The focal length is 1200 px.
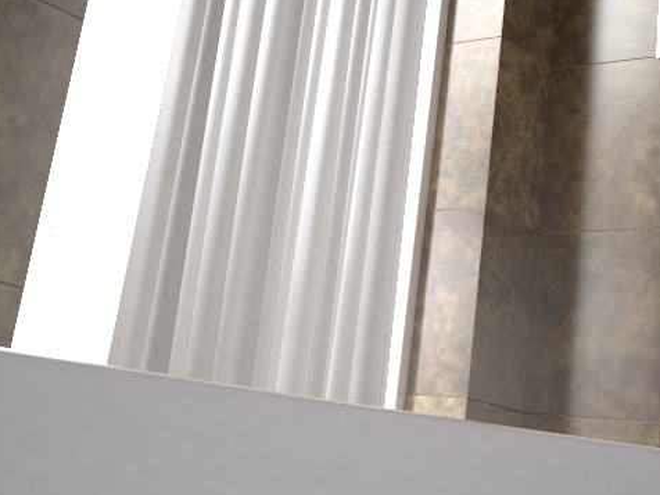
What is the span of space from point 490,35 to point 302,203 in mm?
735

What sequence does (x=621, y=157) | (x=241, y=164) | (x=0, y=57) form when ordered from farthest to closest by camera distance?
(x=621, y=157) > (x=241, y=164) > (x=0, y=57)

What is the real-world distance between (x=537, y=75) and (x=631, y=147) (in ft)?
0.85

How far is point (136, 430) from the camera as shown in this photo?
0.44 m

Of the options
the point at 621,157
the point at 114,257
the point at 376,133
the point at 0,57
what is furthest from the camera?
the point at 114,257

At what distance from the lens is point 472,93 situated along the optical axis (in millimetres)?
2406

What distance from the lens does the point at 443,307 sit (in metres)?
2.34

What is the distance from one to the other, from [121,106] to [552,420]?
1.24m

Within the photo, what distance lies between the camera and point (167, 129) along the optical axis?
1.62 m

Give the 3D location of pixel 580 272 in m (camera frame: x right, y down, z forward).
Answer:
(0.50, 0.05, 2.39)

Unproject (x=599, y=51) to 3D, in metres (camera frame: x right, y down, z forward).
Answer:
(0.57, -0.41, 2.47)

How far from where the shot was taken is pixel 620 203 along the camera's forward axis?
2369 millimetres

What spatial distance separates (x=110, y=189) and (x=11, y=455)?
2.44 metres

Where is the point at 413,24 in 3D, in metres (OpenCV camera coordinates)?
(0.15, -0.39, 2.06)

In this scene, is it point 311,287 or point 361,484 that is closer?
point 361,484

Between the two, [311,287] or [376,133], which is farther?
[376,133]

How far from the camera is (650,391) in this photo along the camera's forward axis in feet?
7.39

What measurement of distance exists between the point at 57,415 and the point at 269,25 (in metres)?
1.41

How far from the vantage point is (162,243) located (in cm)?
161

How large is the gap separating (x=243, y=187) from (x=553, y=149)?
38.1 inches

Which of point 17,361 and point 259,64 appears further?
point 259,64

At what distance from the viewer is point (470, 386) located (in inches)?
89.5

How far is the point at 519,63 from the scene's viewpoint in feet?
8.01
